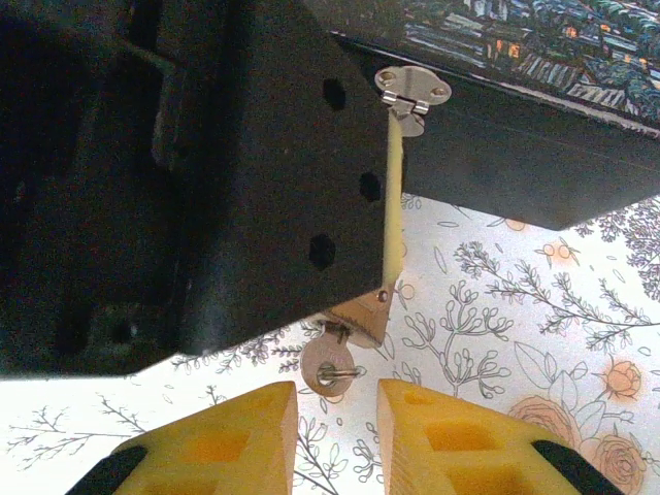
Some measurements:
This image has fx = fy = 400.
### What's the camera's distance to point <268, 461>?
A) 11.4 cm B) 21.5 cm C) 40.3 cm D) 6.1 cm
D)

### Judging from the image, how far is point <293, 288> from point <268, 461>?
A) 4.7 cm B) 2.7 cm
B)

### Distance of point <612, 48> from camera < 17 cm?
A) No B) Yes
B)

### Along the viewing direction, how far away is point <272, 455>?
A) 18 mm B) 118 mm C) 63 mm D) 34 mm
C)

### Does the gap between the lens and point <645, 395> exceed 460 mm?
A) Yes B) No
B)

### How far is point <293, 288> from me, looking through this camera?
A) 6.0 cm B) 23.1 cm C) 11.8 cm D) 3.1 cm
A)

